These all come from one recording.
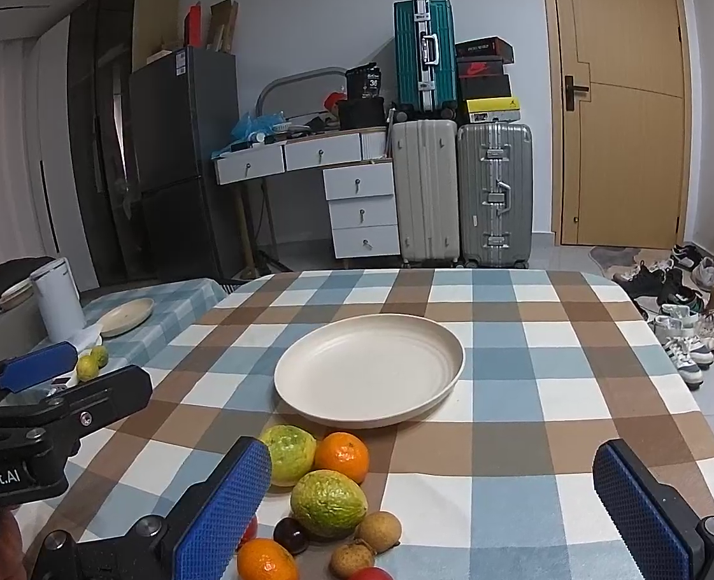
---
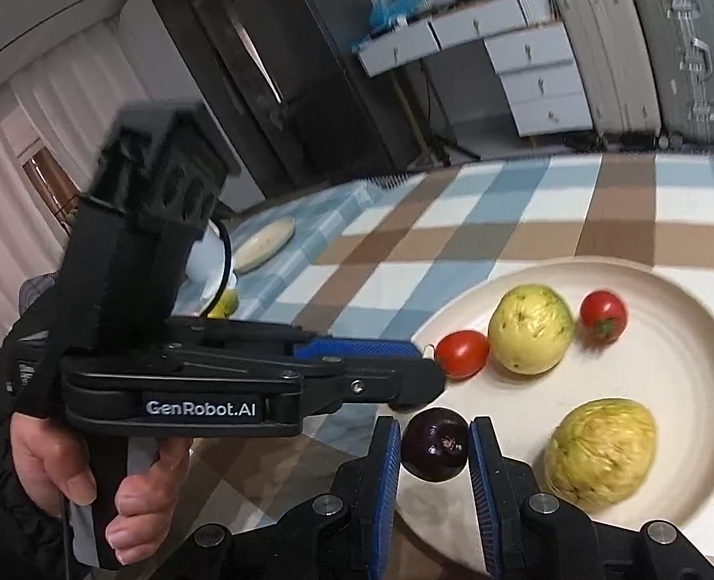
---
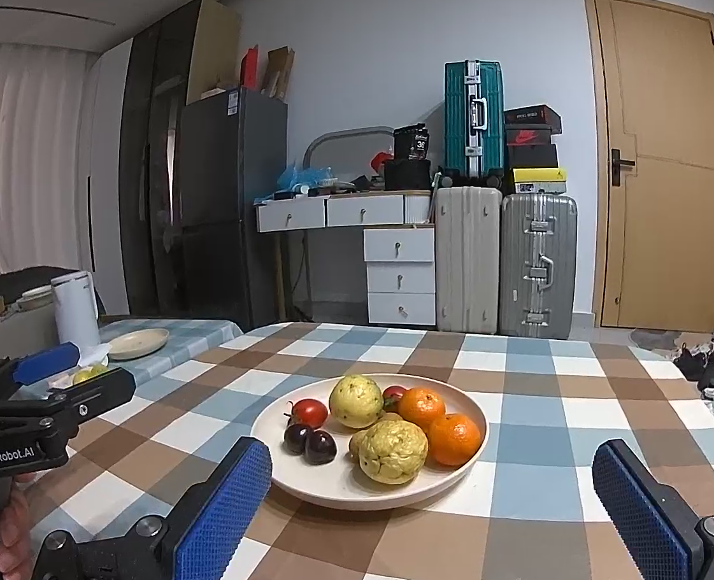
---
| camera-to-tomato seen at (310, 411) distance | 0.41m. |
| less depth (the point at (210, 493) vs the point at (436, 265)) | The point at (210, 493). |
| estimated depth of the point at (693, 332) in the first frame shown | 1.17m. |
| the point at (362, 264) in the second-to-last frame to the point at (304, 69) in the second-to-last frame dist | 2.65m. |
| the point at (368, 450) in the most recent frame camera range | 0.31m. |
